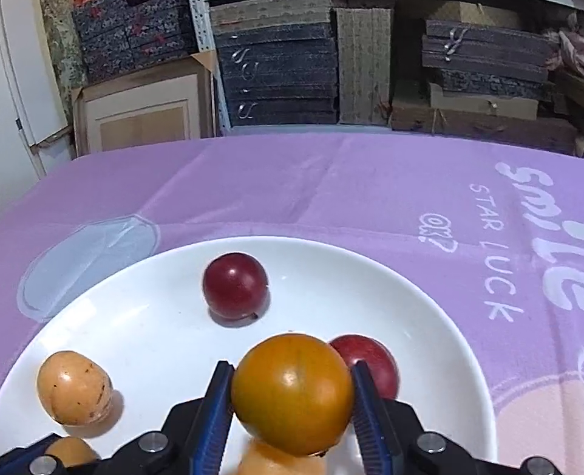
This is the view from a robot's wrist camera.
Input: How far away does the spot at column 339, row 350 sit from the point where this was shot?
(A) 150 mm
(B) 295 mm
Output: A
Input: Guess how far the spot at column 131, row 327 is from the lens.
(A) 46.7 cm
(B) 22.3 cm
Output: B
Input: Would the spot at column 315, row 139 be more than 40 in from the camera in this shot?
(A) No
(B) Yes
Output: A
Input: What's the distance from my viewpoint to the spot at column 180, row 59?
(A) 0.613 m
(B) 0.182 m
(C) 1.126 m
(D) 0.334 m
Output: C
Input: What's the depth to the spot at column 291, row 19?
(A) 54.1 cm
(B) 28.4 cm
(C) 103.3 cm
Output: C
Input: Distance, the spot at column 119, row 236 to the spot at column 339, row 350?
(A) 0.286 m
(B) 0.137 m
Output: A
